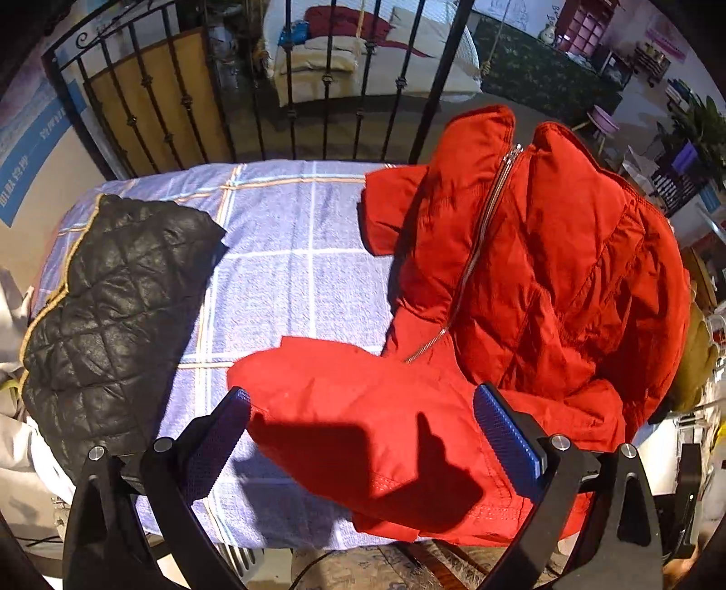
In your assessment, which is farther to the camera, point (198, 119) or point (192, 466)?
point (198, 119)

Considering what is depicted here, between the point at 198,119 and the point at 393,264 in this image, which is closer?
the point at 393,264

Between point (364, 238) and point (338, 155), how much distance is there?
0.929m

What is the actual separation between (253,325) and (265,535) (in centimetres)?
29.9

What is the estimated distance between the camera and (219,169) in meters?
0.468

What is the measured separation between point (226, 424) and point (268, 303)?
1.024 ft

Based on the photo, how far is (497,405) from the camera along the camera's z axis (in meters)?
0.090

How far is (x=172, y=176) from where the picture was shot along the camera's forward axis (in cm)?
45.1

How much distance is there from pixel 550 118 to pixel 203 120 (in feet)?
9.144

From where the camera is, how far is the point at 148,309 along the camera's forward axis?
0.268 meters

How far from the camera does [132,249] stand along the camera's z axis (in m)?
0.264

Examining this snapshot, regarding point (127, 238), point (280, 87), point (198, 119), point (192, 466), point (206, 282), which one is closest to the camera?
point (192, 466)

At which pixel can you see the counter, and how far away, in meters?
[291,254], 0.416 meters

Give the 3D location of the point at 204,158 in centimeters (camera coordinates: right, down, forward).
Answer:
(-59.4, -55.5, 81.6)

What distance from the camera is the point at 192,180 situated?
0.449 m

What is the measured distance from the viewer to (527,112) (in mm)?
1647

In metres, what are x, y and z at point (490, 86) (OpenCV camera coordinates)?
(1.064, -1.843, 1.605)

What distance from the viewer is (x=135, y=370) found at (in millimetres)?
245
